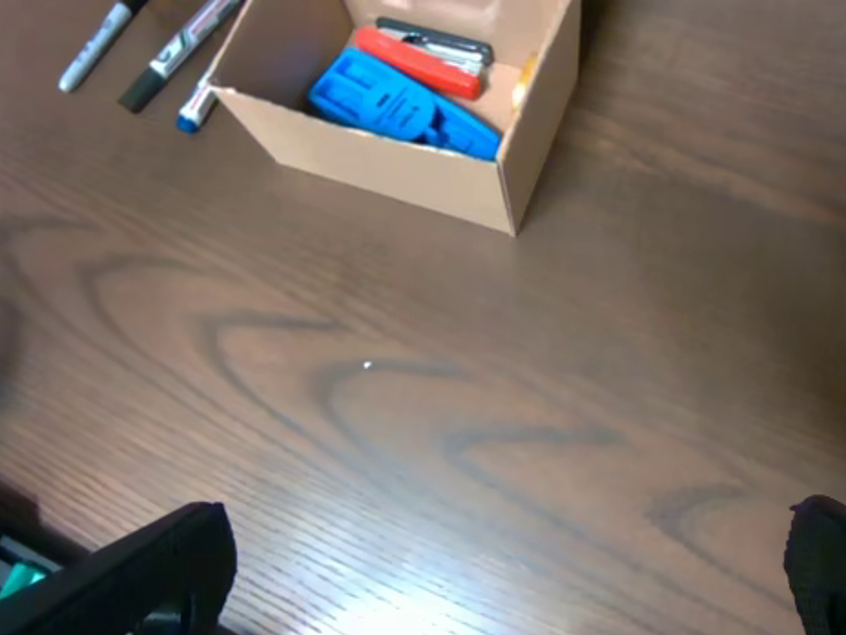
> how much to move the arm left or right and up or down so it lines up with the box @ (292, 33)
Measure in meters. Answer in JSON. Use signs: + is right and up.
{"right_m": -0.148, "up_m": 0.086}
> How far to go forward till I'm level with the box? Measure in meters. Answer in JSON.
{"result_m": 0.381}
